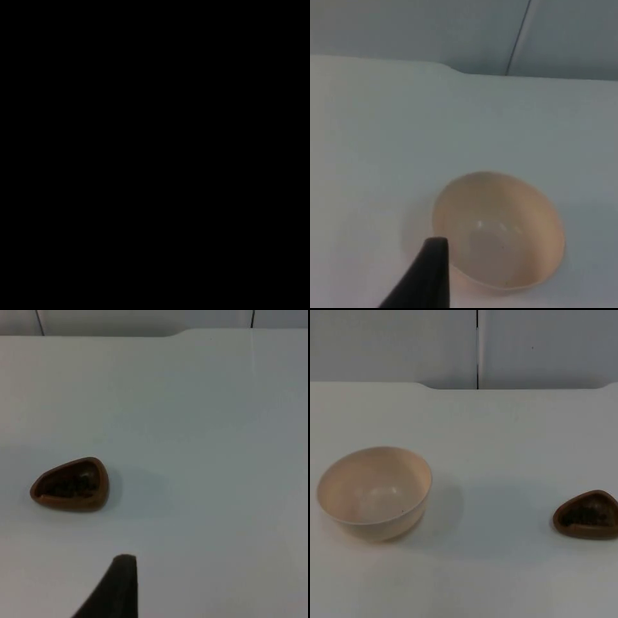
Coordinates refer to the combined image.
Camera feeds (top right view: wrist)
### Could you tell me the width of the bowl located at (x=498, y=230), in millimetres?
149 millimetres.

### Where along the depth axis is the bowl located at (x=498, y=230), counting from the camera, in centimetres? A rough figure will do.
52 centimetres.

